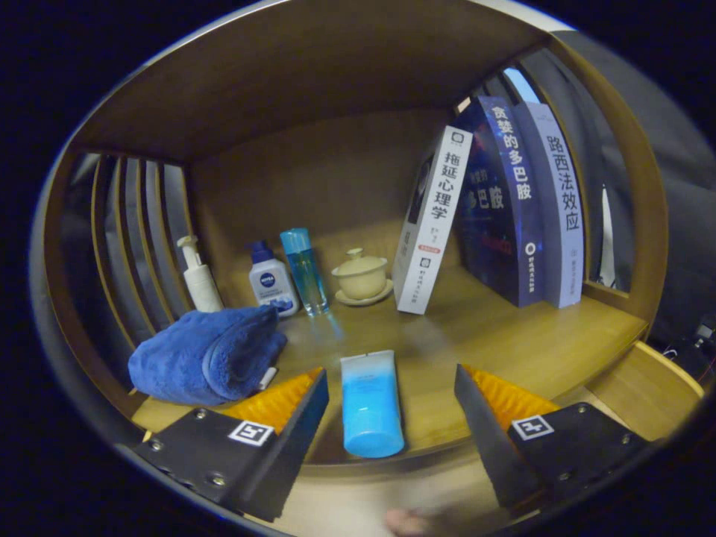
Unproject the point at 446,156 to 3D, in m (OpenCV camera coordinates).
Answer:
(0.089, -0.139, 0.224)

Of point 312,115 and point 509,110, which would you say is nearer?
point 509,110

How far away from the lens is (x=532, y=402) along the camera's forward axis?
2.86 inches

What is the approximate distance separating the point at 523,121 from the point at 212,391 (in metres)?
0.391

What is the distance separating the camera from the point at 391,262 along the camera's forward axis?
0.414 m

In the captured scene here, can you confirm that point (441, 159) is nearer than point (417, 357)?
No

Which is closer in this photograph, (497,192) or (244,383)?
(244,383)

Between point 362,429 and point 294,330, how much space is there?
225 millimetres

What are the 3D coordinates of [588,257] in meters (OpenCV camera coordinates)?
(0.245, -0.018, 0.175)

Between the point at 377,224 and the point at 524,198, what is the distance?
25.1cm

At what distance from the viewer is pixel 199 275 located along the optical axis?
31.0 centimetres

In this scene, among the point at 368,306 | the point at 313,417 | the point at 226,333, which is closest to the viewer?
the point at 313,417

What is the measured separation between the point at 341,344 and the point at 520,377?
178mm

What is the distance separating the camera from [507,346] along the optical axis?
167mm

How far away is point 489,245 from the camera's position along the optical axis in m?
0.268

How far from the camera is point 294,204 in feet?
1.291

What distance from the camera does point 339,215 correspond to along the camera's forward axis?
1.311ft

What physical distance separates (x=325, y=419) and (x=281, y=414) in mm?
71

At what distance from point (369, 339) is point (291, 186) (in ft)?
1.019

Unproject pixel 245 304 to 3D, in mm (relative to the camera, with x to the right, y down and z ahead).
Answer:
(-214, 74, 419)

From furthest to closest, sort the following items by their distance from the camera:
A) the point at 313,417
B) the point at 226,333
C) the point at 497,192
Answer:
the point at 497,192 → the point at 226,333 → the point at 313,417

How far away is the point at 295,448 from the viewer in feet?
0.230

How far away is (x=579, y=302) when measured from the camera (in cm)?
18.1
